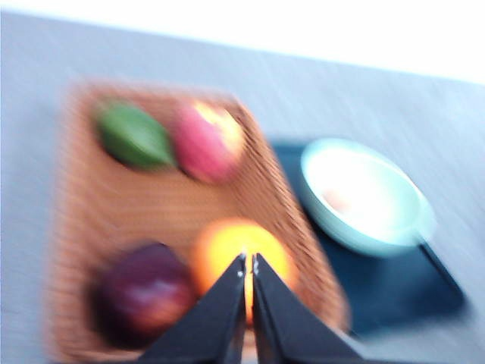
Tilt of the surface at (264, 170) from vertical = 20°
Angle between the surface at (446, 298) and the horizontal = 1°
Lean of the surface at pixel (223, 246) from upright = 65°
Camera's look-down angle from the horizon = 42°
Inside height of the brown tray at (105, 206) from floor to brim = 5.6 centimetres
